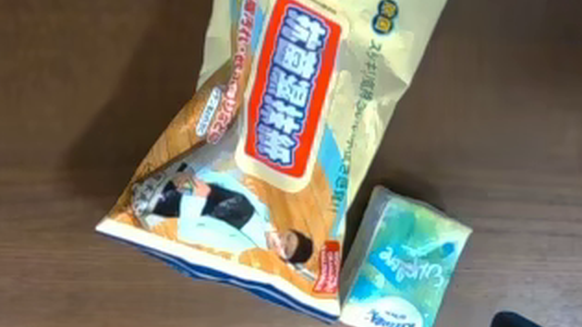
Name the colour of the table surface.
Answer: The table surface is brown.
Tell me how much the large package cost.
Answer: Can't tell from the photo.
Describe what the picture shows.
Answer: A large, colourful package with Asian lettering and a picture of a person lies on a brown wooden surface beside a smaller teal pack, with a dark object at the lower right edge.
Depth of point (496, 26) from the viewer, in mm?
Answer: 360
